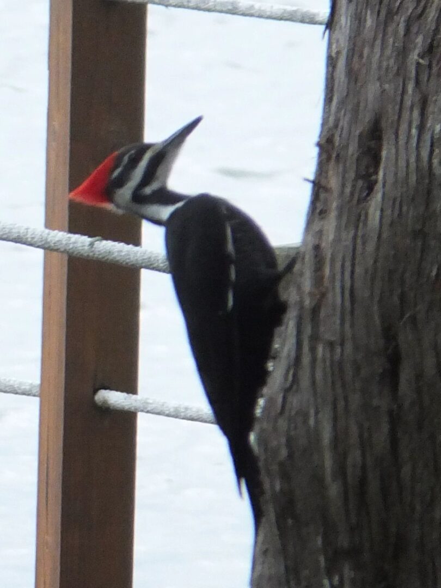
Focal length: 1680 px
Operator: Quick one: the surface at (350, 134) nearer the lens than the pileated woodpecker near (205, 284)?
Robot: yes
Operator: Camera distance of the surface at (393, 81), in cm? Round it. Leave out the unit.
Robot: 120
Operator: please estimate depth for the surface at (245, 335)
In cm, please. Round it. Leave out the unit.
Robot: 167
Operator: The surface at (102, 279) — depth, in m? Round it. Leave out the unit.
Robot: 1.59
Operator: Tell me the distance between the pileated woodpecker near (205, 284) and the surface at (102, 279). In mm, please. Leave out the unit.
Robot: 114
